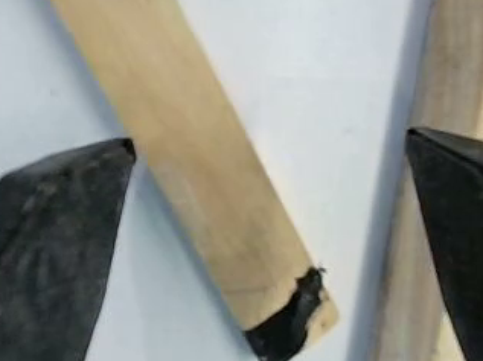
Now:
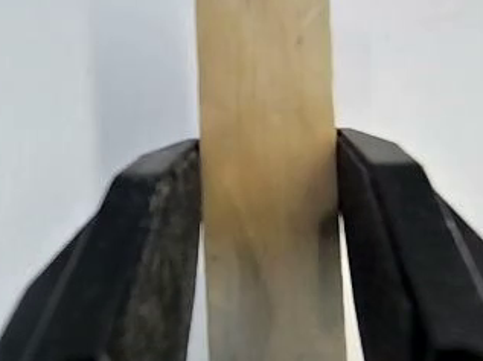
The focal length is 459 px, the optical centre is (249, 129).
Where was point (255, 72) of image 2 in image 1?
moved
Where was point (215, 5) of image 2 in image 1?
moved
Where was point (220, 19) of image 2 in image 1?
moved
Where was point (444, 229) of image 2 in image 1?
on the gripper
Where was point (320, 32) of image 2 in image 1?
moved
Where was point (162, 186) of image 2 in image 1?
on the gripper
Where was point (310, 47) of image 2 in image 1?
moved
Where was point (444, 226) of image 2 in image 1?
on the gripper
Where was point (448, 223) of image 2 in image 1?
on the gripper
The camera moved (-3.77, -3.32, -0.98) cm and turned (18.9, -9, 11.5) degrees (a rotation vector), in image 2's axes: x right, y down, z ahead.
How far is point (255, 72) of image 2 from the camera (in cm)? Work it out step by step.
Match in image 1: it moved, so can't triangulate
Depth by eye ≈ 9.0 cm
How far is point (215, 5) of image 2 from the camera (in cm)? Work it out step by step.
Match in image 1: it moved, so can't triangulate
Depth by eye ≈ 9.1 cm
